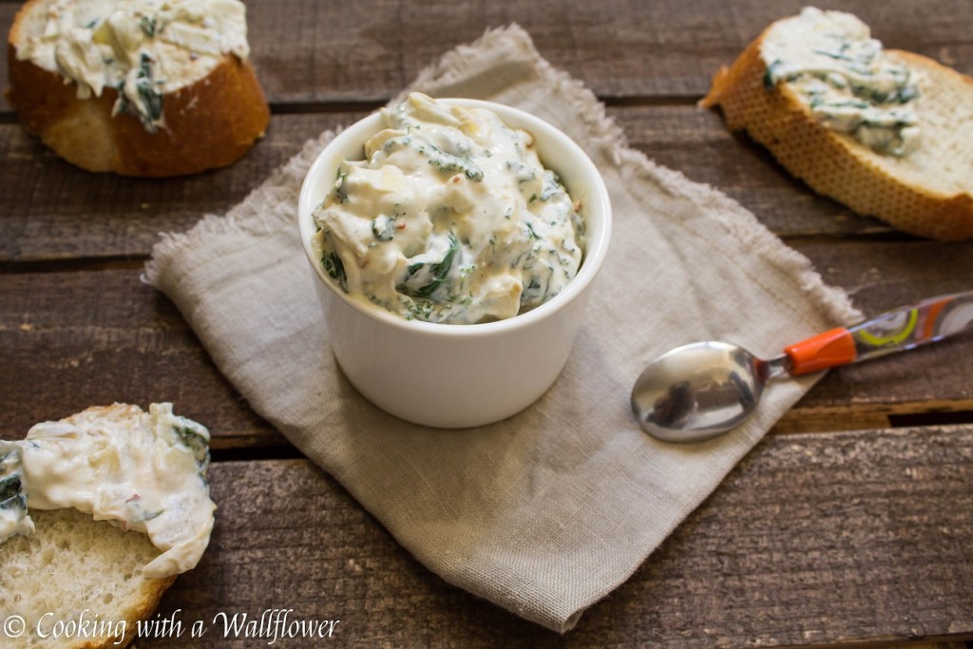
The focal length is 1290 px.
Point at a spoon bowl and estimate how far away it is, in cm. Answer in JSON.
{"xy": [699, 391], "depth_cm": 38.3}
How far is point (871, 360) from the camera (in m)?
0.404
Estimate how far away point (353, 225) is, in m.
0.321
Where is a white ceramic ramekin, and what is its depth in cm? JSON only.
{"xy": [458, 353], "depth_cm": 33.6}
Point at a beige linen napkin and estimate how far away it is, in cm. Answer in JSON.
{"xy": [569, 444], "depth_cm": 37.7}
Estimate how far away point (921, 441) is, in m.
0.386
